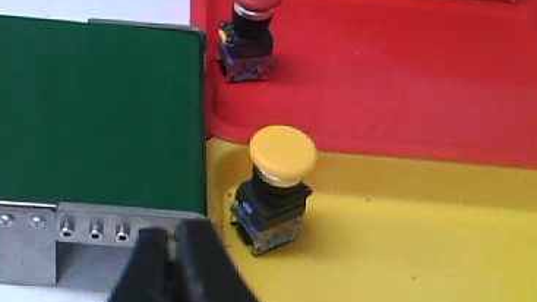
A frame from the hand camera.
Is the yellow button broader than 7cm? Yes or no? No
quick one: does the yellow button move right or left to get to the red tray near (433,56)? Right
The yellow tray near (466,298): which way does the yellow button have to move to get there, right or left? Right
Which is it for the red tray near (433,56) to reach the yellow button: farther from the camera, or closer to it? Closer
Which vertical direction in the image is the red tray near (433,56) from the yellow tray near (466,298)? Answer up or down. Up
